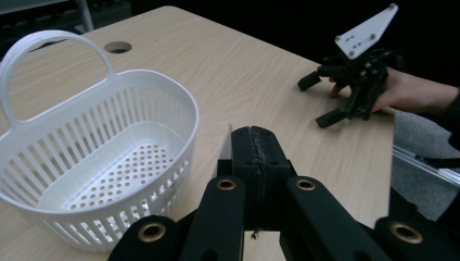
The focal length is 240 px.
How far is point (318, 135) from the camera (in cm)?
37.2
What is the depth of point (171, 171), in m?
0.18
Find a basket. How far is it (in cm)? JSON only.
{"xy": [97, 157], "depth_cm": 25.6}
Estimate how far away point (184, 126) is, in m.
0.26
